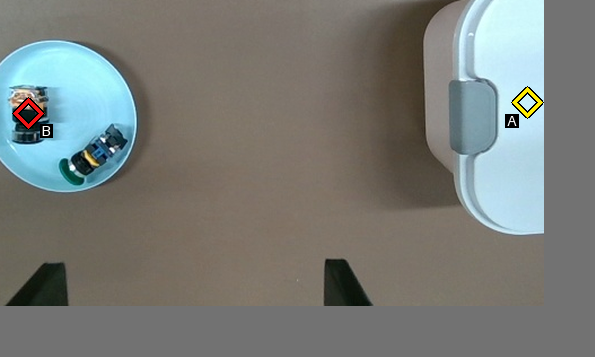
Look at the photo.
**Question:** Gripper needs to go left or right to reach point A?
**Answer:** Right

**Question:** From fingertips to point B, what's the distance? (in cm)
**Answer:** 40.6 centimeters

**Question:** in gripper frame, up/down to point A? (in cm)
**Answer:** Up: 4.7 centimeters

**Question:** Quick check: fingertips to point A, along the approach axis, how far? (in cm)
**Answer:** 20.8 centimeters

